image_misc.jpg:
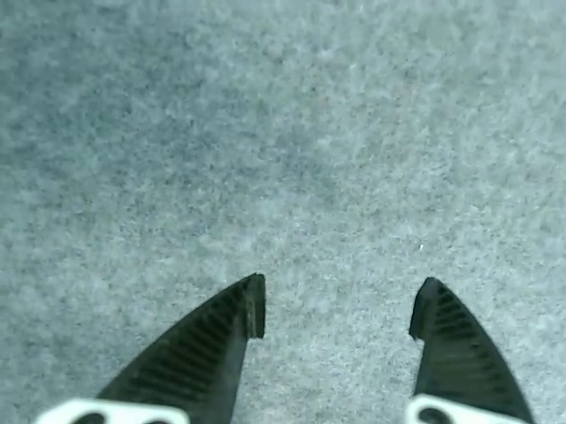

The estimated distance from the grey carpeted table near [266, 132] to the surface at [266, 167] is 13 millimetres.
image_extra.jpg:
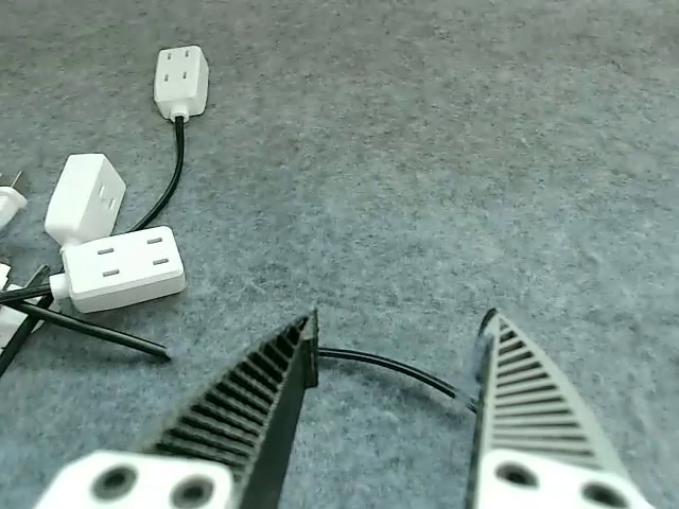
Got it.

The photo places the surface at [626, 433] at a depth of 189 millimetres.
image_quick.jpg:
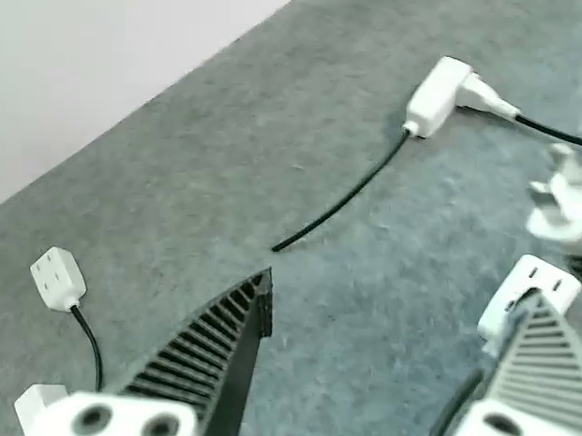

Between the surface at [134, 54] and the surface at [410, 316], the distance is 337 millimetres.
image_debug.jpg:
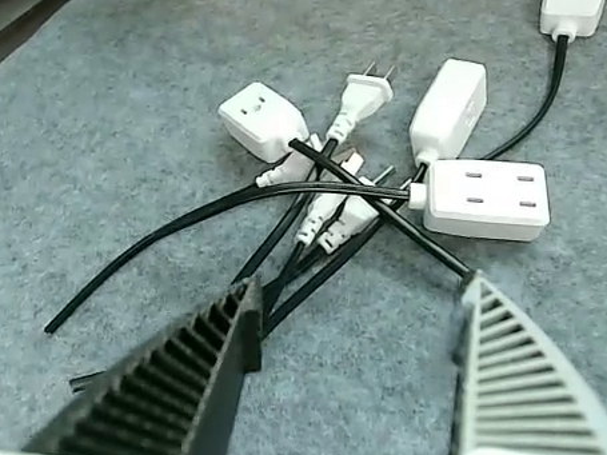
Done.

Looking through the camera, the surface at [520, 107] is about 307 millimetres away.
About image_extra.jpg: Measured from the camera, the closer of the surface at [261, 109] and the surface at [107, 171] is the surface at [107, 171].
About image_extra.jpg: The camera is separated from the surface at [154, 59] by 349 millimetres.
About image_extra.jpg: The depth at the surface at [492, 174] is 270 millimetres.
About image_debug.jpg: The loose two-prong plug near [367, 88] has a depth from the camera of 300 millimetres.
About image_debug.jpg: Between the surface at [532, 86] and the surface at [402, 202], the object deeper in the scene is the surface at [532, 86].
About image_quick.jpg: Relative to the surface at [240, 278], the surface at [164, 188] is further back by 68 millimetres.
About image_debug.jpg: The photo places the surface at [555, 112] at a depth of 301 millimetres.
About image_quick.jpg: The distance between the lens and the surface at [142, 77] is 416 millimetres.
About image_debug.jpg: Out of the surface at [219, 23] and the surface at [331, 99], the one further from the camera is the surface at [219, 23].
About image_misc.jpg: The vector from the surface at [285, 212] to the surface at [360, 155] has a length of 38 millimetres.
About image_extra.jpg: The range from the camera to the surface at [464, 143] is 285 millimetres.
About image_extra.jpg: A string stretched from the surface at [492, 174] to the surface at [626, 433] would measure 144 millimetres.
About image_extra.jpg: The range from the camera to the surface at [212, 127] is 303 millimetres.
